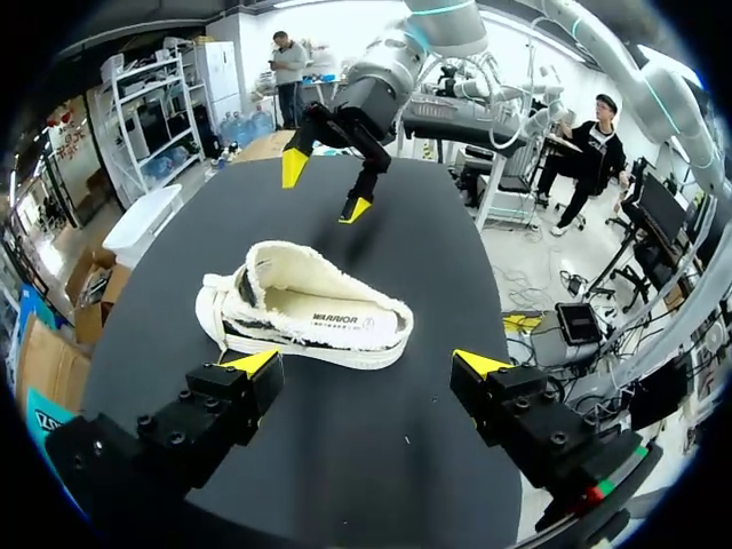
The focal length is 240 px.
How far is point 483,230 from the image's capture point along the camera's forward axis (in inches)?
64.78

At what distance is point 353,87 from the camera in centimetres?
24.4

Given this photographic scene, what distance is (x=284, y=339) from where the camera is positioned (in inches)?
8.46

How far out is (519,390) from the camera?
6.3 cm

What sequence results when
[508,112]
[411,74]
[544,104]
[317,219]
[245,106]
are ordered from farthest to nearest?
[245,106]
[508,112]
[544,104]
[317,219]
[411,74]

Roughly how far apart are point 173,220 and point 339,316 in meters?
0.514

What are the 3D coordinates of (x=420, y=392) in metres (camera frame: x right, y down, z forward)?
(0.055, 0.131, 0.228)

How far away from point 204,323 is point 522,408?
11.94 inches

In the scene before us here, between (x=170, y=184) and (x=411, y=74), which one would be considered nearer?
(x=411, y=74)

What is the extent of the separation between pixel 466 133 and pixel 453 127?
2.91 inches

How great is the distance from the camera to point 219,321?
0.218 metres

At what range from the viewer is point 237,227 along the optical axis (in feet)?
1.345

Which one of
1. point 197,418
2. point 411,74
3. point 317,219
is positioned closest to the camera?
point 197,418

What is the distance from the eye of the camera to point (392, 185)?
503 mm

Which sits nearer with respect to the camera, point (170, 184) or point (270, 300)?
point (270, 300)

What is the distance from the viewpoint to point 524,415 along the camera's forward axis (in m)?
0.052

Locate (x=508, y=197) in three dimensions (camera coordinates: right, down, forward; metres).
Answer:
(1.000, -0.512, 1.468)

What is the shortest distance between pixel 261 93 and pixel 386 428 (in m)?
4.464

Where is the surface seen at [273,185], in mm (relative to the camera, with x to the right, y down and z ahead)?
(-221, -195, 513)

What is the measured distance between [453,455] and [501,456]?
0.059m

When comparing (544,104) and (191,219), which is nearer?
(191,219)

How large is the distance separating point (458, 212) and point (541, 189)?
2165 millimetres

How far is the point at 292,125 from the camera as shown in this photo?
9.453 feet
